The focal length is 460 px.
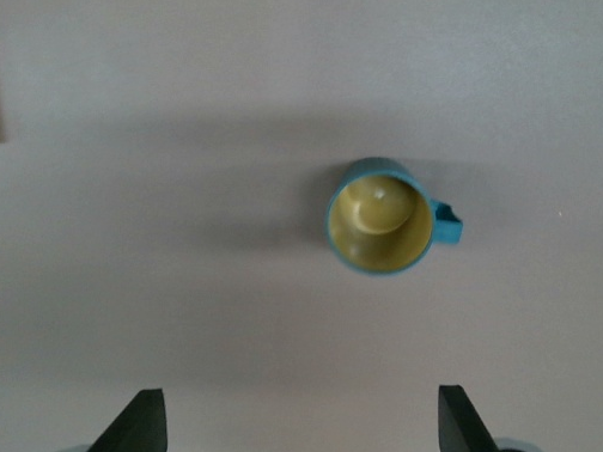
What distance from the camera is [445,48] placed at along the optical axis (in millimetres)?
389

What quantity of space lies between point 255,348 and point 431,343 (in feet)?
0.607

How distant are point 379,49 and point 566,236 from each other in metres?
0.243

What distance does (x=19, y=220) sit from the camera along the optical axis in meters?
0.499

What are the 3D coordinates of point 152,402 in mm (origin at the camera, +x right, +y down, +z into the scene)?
(-45, 53, 142)

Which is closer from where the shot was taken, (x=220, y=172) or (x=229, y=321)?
(x=220, y=172)

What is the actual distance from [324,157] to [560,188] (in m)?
0.217

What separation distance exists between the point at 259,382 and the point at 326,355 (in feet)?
0.271

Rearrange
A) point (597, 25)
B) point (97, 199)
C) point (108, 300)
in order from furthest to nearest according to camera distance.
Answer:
point (108, 300) > point (97, 199) > point (597, 25)

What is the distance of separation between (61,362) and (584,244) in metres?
0.570

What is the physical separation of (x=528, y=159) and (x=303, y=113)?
20.8cm

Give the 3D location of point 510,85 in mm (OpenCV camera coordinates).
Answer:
(181, -122, 388)

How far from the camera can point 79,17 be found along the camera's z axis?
431 mm

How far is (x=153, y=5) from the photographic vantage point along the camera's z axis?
1.371 feet

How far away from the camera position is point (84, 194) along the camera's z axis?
0.480m

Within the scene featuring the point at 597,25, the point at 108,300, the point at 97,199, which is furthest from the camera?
the point at 108,300

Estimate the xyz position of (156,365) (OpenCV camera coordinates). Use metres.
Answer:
(-0.161, 0.155, 0.524)

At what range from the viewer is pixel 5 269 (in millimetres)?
519

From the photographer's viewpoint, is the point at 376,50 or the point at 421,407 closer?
the point at 376,50

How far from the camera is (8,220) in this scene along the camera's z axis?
1.644ft

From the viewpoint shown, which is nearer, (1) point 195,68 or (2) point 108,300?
(1) point 195,68

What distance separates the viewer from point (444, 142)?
0.410 meters

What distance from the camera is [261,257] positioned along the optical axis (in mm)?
469
